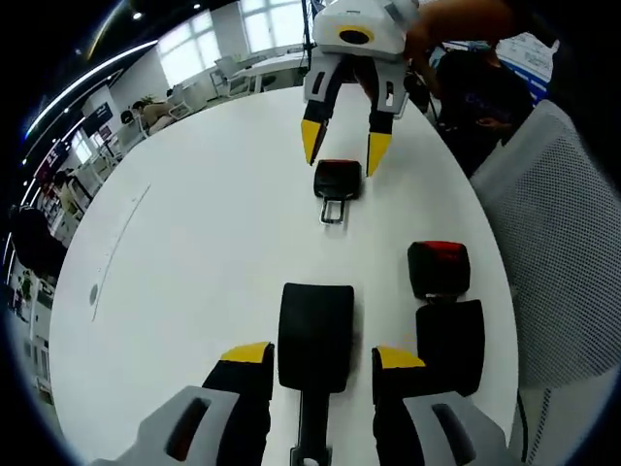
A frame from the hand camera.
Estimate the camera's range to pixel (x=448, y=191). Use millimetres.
215
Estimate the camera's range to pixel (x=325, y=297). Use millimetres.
137
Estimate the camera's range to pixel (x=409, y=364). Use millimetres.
78
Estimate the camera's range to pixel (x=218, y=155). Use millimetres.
300
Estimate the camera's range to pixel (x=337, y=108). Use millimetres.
350
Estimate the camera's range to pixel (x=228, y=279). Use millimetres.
182
